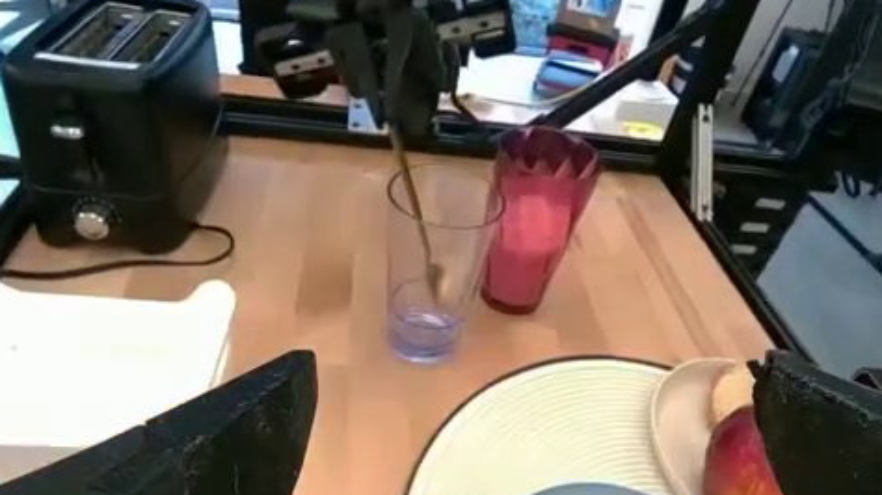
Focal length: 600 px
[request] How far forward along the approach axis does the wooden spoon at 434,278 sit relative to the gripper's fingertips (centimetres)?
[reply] roughly 32.1 cm
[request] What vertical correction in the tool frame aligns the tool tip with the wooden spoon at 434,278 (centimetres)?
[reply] down: 10.4 cm
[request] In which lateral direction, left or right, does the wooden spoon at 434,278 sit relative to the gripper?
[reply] left
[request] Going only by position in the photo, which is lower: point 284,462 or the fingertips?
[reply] point 284,462
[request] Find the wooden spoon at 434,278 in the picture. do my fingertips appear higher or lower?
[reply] lower
